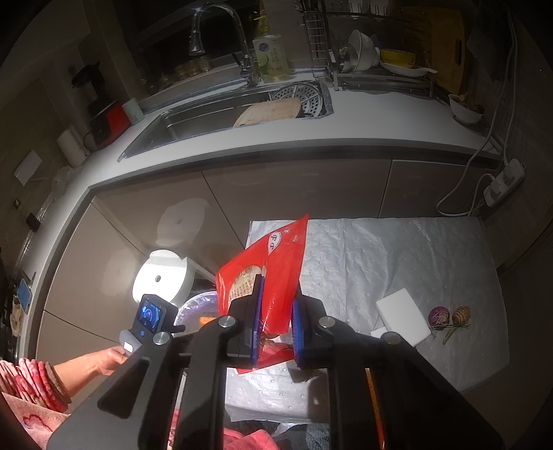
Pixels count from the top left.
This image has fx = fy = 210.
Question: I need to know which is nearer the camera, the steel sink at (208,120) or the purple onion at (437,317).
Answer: the purple onion

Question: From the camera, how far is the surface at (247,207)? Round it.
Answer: approx. 23 inches

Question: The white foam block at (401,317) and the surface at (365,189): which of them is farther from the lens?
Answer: the surface at (365,189)

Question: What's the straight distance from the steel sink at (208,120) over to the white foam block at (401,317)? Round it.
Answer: approx. 38 inches

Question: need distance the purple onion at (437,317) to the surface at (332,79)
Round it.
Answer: approx. 28 inches

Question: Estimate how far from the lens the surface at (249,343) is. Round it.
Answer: approx. 3 inches

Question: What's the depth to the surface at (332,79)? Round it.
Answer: approx. 22 inches

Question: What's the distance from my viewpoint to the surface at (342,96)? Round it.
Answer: approx. 20 inches

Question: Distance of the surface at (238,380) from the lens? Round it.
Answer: approx. 11 inches

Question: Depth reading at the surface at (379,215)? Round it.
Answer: approx. 21 inches

